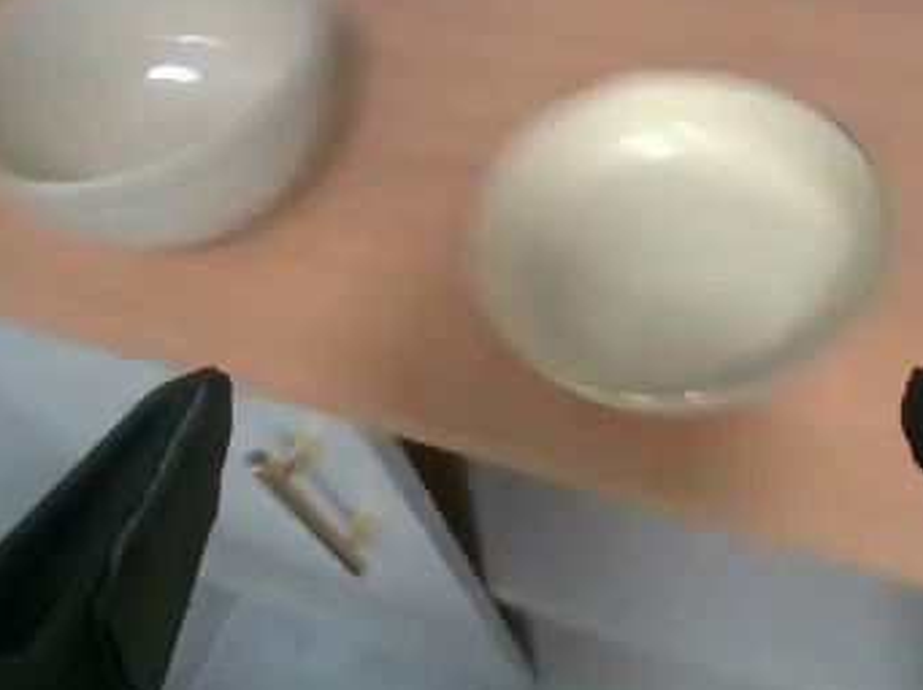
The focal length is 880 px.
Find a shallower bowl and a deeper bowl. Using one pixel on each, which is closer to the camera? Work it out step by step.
Shallower bowl: pixel (678, 234), depth ≈ 32.3 cm
Deeper bowl: pixel (147, 82), depth ≈ 38.5 cm
Depths: 32.3 < 38.5
Answer: shallower bowl
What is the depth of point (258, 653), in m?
1.090
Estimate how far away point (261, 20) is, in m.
0.366
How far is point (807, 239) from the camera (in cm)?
30.8
